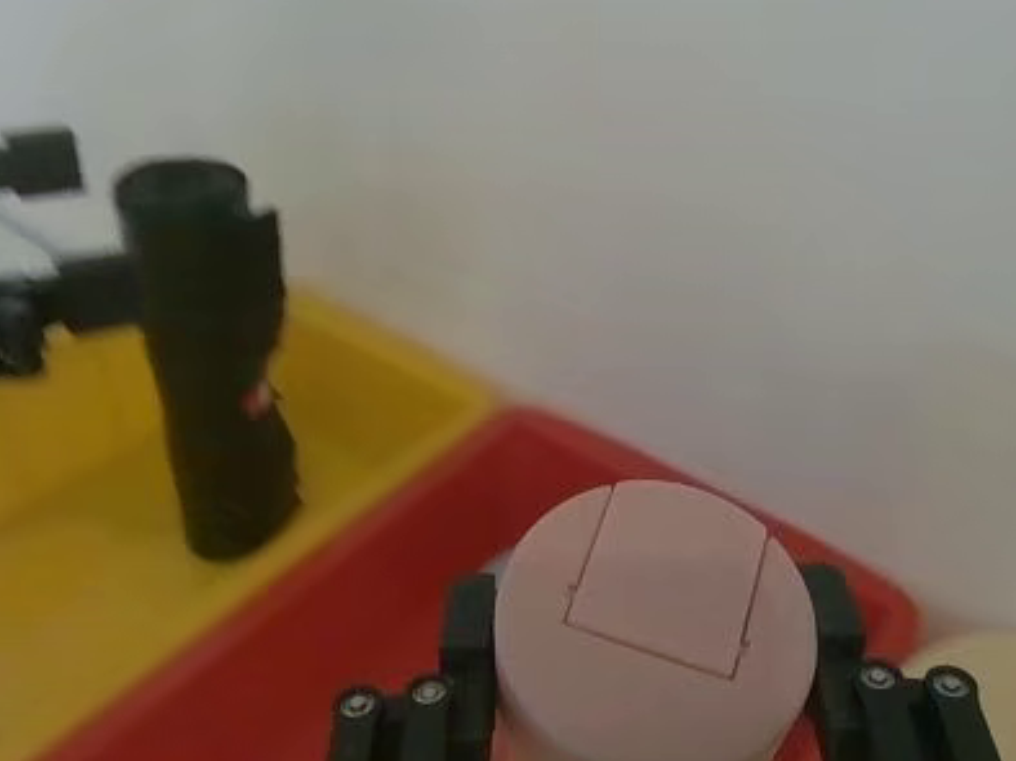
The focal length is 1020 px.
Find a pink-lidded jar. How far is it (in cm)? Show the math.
Location: (653, 610)
Opposite edges: (496, 657), (813, 657)
Span in pixels = 813 − 496 = 317 px
Real span ≈ 4.6 cm
Distance from the camera = focal length × real span / span in pixels = 1020 × 4.6 / 317 = 14.8 cm
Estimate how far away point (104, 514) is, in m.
0.442
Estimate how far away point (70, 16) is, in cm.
52.5
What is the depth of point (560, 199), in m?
0.388
